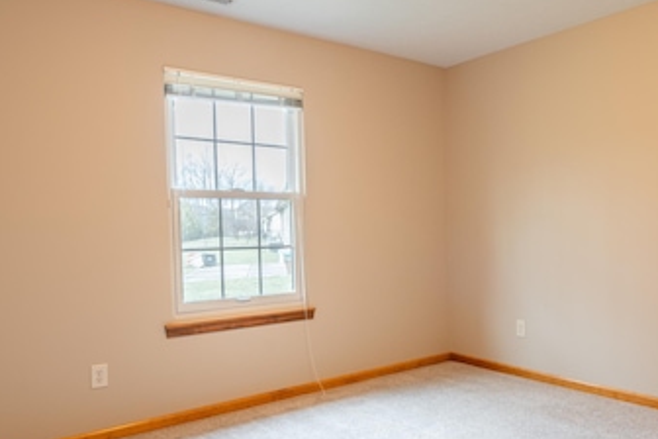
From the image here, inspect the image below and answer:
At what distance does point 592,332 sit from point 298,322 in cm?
194

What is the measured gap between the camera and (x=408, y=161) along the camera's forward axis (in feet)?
14.3

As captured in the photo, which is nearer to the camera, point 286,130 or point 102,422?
point 102,422

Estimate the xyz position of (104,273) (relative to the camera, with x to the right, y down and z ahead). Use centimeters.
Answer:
(-115, 30, 327)

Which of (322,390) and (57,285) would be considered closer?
(57,285)

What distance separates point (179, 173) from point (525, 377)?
2652mm

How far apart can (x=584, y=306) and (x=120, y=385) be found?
2782mm

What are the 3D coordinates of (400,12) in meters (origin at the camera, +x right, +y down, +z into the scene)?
(0.45, -1.22, 3.42)

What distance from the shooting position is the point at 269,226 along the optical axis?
3824 millimetres

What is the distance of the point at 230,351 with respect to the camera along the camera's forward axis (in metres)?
3.61

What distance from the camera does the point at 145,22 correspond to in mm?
3430

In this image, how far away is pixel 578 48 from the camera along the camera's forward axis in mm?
3505

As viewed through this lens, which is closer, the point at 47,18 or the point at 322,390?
the point at 47,18

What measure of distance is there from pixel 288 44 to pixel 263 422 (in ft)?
7.77

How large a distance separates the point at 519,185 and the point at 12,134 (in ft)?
9.75

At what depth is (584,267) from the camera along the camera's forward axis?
11.3ft

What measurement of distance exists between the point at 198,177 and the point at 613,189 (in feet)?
8.29

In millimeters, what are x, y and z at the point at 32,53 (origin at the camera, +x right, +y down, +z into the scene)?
(-1394, -791, 3139)

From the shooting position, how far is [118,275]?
3307mm

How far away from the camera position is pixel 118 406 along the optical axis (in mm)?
3271

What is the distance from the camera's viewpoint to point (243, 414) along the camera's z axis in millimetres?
3488
